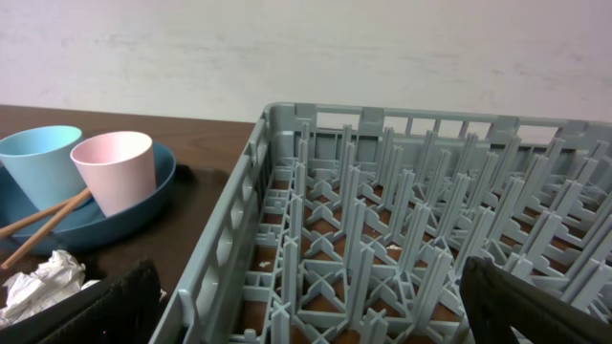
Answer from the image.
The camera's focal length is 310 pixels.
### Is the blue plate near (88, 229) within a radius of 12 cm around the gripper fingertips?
no

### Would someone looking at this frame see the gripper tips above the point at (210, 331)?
yes

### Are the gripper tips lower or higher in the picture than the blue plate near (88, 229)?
lower

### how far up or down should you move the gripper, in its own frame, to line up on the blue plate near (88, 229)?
down: 9.6 cm

